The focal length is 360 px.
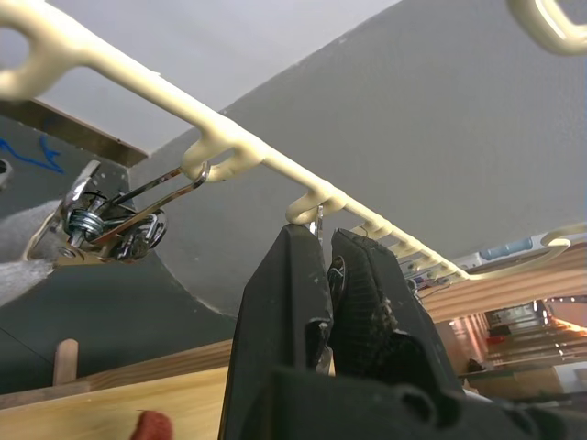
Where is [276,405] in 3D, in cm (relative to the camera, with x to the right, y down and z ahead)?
(-0.2, 2.3, 4.3)

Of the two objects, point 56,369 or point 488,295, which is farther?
point 56,369

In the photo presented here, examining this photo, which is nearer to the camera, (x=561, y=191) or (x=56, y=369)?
(x=561, y=191)

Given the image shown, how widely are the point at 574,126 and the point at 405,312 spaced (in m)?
0.64

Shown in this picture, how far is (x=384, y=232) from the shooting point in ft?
0.45

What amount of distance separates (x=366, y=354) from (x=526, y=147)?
65.5cm

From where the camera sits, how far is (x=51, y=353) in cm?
76.9

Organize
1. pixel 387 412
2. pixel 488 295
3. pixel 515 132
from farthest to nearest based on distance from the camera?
pixel 515 132 → pixel 488 295 → pixel 387 412

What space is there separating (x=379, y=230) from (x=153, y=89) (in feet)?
0.30

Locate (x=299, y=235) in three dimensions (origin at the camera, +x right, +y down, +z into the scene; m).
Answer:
(0.002, 0.004, 0.083)

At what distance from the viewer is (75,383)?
70.3cm

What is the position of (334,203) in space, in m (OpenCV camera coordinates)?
(0.012, -0.004, 0.107)

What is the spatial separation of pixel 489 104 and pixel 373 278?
27.06 inches

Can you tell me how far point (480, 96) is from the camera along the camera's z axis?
2.113 feet

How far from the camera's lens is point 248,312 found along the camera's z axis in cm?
7.1

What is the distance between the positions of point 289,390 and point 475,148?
71.0cm

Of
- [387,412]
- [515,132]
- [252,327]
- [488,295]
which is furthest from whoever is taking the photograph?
[515,132]

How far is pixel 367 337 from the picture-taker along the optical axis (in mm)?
66

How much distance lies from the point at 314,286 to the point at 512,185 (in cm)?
65.0

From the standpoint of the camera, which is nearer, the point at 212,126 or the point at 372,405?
the point at 372,405

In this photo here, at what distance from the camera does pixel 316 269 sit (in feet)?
0.24

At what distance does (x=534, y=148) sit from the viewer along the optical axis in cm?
57.5

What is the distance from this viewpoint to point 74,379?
73.9 centimetres
